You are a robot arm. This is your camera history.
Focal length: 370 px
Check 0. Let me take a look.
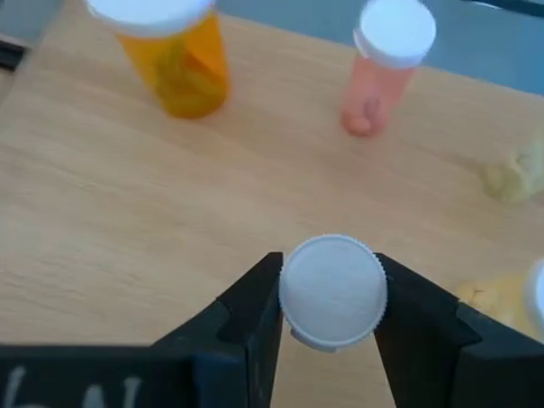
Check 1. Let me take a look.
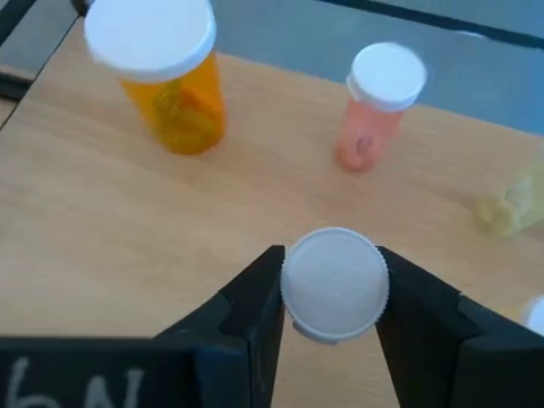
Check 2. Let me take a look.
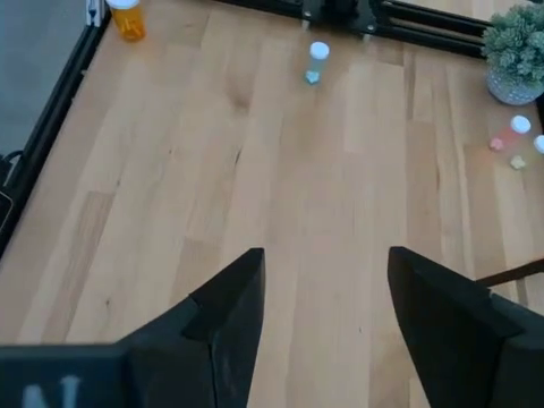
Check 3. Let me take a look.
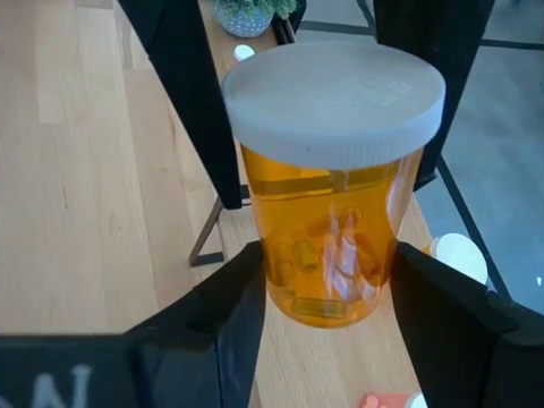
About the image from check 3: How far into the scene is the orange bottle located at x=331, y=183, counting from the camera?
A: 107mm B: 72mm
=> B
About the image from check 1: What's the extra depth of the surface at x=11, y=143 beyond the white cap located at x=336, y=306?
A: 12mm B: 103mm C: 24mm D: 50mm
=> B
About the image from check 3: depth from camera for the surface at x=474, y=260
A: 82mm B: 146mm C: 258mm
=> C
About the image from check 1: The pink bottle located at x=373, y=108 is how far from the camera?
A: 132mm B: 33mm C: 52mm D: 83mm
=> A
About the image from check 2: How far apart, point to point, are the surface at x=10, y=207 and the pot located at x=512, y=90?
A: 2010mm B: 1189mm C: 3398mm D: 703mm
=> D
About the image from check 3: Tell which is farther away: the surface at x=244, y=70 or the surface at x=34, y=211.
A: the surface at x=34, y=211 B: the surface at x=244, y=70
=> A
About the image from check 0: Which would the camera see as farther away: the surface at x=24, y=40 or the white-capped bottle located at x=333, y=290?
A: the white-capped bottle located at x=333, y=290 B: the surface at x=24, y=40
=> B
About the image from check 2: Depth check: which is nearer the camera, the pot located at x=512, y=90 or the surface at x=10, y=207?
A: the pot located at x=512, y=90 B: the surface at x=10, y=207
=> B
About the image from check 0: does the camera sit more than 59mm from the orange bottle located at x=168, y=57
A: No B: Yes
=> B
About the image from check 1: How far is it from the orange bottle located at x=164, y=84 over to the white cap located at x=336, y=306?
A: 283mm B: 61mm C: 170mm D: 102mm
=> D
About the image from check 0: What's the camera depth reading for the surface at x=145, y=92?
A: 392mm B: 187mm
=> B
